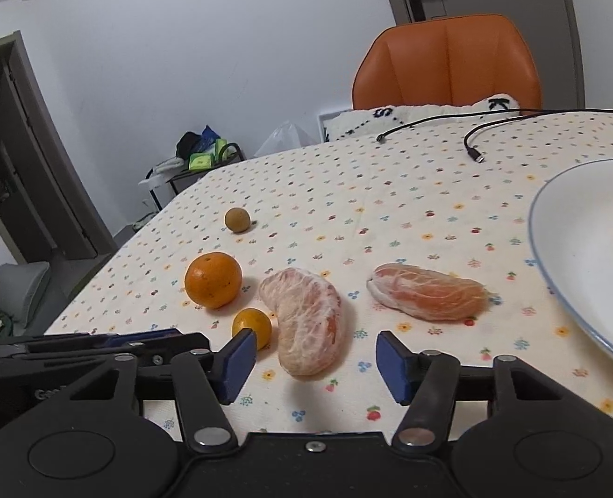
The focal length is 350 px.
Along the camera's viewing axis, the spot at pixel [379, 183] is 0.34m out.
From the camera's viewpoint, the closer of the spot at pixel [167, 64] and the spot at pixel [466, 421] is the spot at pixel [466, 421].
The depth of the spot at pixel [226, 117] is 1.86m.
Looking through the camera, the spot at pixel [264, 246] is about 0.31m away.
